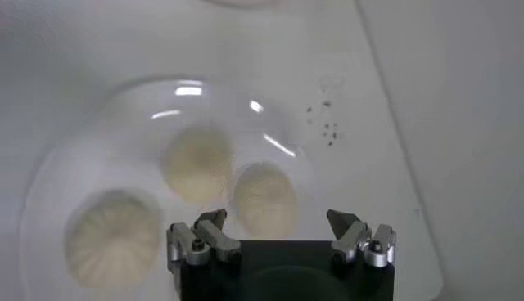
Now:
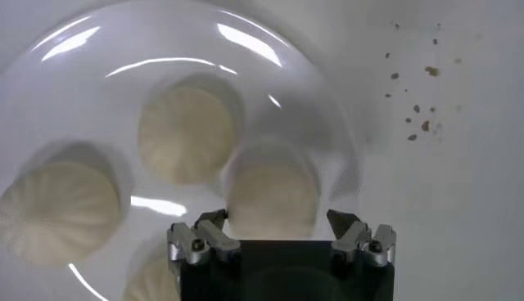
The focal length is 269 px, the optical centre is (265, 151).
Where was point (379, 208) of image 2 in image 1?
[325, 193]
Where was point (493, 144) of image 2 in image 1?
[373, 140]
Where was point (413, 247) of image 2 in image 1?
[352, 214]
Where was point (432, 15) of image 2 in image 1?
[320, 73]
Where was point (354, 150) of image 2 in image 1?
[300, 157]
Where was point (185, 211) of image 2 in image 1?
hidden
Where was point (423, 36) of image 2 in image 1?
[318, 85]
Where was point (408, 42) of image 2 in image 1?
[311, 89]
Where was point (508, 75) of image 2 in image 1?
[367, 101]
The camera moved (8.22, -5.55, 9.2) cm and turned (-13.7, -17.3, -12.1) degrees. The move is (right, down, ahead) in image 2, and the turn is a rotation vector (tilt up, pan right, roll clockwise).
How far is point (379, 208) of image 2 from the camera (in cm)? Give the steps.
Same point in image 1: (325, 193)
Lens distortion: small
Without the rotation = (325, 193) rotated by (13.7, 17.3, 12.1) degrees = (413, 152)
Disparity in y = 152 − 208 = -56 px
Pixels from centre = 152 − 151 = 1 px
Depth = (focal length × move down − pixels from centre × move ahead) ÷ disparity = (269 × (-5.55) − 1 × 9.2) ÷ (-56) = (-1492.95 − 9.2) ÷ (-56) = -1502.15 ÷ (-56) = 26.8 cm
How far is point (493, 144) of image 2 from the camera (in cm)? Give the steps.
Same point in image 1: (373, 140)
Lens distortion: small
Without the rotation = (373, 140) rotated by (13.7, 17.3, 12.1) degrees = (497, 104)
Disparity in y = 104 − 144 = -40 px
Pixels from centre = 104 − 151 = -47 px
Depth = (focal length × move down − pixels from centre × move ahead) ÷ disparity = (269 × (-5.55) − (-47) × 9.2) ÷ (-40) = (-1492.95 − (-432.4)) ÷ (-40) = -1060.55 ÷ (-40) = 26.5 cm
